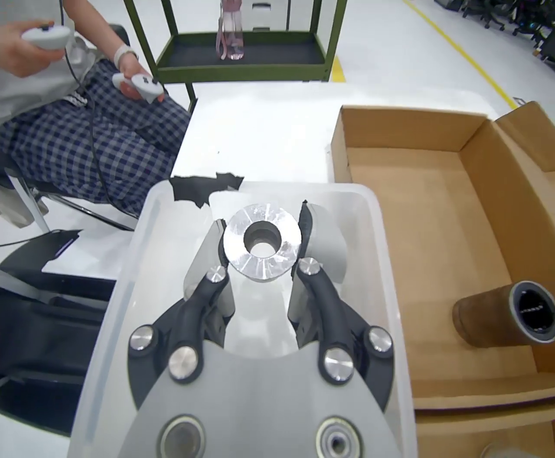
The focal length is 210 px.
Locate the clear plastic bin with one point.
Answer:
[378,277]

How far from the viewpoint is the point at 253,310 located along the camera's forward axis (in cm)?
22.5

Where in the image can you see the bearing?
[503,314]

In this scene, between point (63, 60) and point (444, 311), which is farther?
point (63, 60)

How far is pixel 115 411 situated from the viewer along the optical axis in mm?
181

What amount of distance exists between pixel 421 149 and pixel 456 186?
0.079 meters

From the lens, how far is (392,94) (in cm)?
39.2

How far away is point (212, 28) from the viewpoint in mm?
2027

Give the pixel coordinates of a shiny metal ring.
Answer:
(262,242)

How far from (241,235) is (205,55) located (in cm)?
105.6

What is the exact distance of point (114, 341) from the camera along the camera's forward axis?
0.133m

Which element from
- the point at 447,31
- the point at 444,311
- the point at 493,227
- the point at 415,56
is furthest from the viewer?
the point at 447,31

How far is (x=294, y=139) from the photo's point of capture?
347mm

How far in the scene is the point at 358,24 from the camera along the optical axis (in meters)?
2.088

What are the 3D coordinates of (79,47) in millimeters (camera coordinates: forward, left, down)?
(461, 469, -429)

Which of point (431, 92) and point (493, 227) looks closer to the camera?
point (493, 227)

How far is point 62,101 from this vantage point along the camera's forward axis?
17.45 inches

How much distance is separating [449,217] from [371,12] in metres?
3.339

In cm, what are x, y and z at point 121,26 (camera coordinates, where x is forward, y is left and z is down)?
(57.6, 44.9, -59.5)

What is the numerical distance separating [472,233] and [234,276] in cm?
30.8
